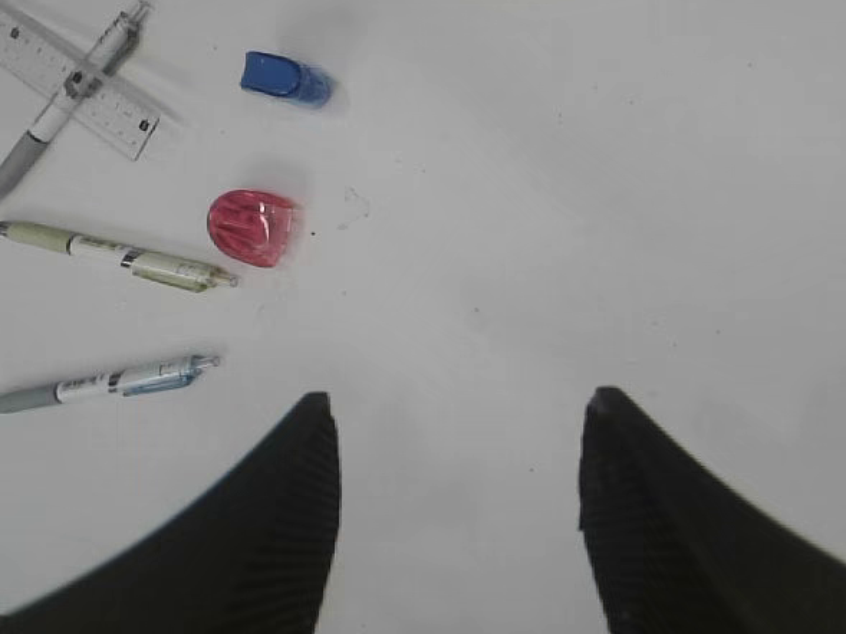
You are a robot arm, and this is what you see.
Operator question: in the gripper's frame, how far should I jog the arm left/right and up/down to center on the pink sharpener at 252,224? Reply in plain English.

Shift 101mm to the left and 60mm down.

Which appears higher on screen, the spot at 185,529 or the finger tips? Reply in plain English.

The finger tips are higher in the photo.

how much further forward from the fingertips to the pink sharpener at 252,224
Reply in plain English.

242mm from the fingertips.

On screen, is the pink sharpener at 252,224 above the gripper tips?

Yes.

